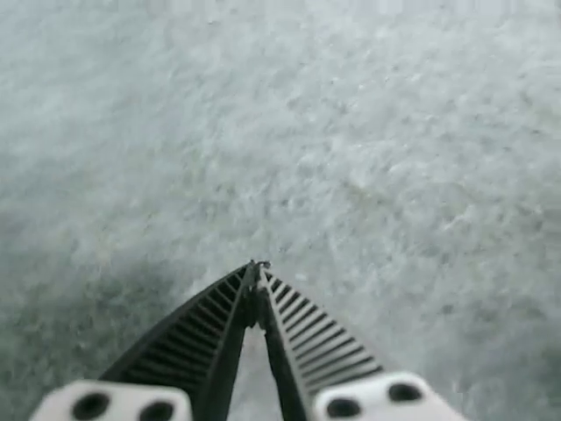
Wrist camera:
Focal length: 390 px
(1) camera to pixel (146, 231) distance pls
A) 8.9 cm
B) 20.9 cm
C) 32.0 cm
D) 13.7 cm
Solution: B
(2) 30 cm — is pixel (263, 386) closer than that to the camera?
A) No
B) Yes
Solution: B
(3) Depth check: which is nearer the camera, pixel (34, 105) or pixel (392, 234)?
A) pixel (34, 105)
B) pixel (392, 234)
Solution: B
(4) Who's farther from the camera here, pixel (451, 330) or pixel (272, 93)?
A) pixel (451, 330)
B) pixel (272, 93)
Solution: B
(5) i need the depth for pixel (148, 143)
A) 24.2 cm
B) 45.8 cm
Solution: A
